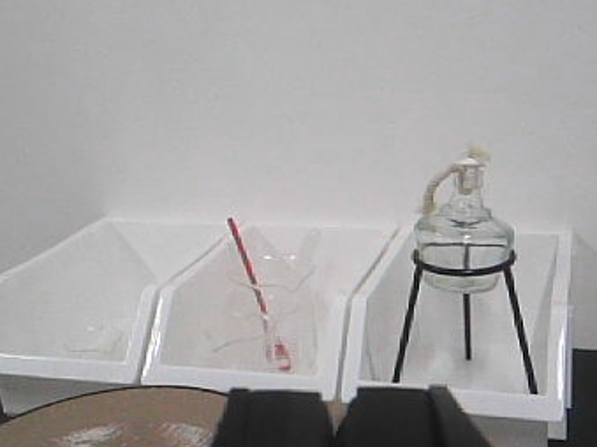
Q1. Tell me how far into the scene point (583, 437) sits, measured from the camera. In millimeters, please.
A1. 654 millimeters

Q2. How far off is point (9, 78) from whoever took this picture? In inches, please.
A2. 35.7 inches

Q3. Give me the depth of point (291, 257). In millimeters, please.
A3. 845 millimeters

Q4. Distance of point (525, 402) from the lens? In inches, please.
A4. 22.9 inches

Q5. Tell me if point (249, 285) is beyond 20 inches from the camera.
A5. yes

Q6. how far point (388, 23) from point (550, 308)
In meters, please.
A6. 0.287 meters

